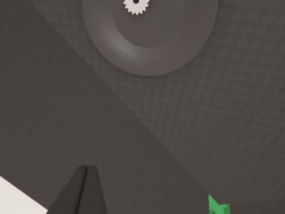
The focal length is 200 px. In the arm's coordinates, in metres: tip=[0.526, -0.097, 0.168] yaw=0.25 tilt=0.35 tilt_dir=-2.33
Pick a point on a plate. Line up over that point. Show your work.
Plate: at (150, 33)
Spot straight below the gripper: (159, 34)
Error right in the image ≈ -0.015 m
Error up in the image ≈ 0.002 m
Image right, in the arm's axes = (cos(yaw), sin(yaw)) = (cos(0.25), sin(0.25)) = (0.969, 0.247)
Image up, in the arm's axes = (-sin(yaw), cos(yaw)) = (-0.247, 0.969)
Move = error right * image right + error up * image up = -0.015 * (0.969, 0.247) + 0.002 * (-0.247, 0.969) = (-0.015, -0.002) m
New position = tip + move = (0.526, -0.097) + (-0.015, -0.002) = (0.511, -0.099) m
Distance to move = sqrt((-0.015)^2 + (-0.002)^2) = 0.015 m
Already lined up (within 0.02 m)? 0.015 < 0.02, so yes
